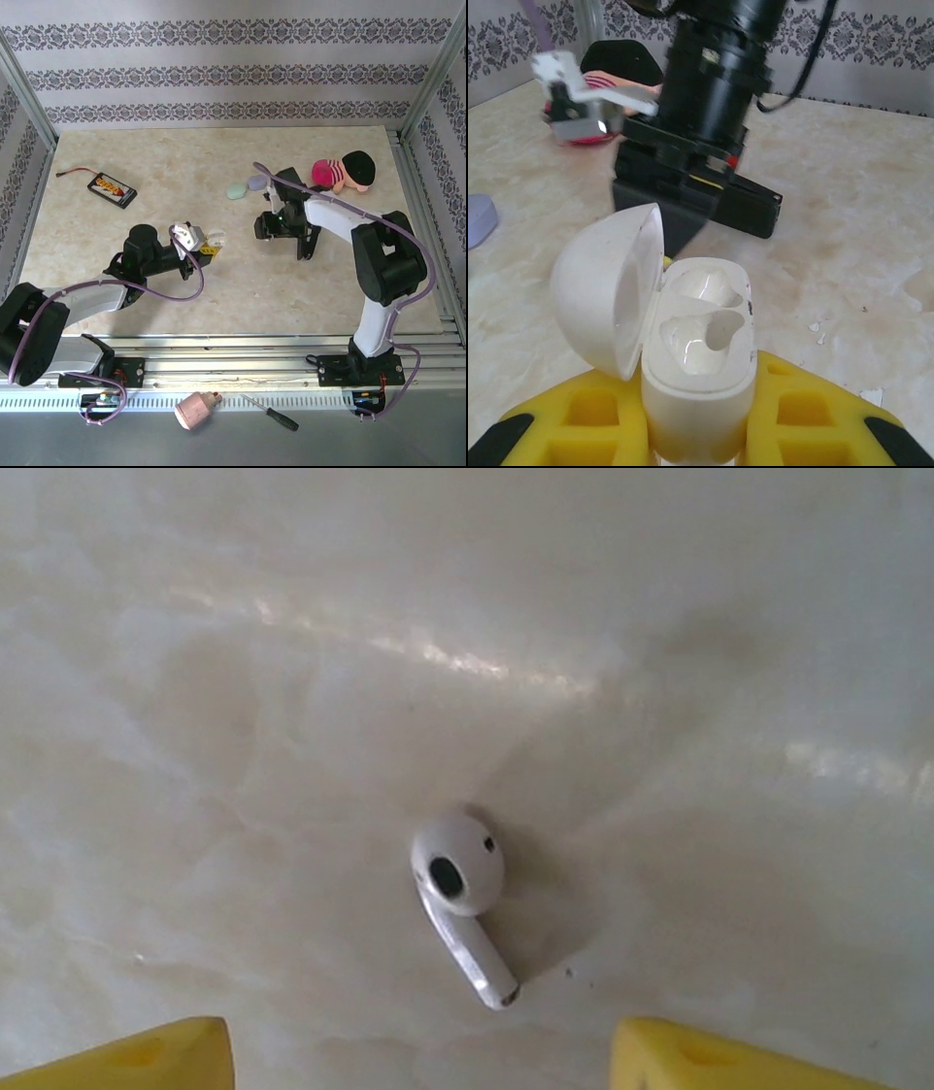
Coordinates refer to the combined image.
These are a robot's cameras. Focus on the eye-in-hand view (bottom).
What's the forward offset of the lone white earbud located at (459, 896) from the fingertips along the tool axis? 0.021m forward.
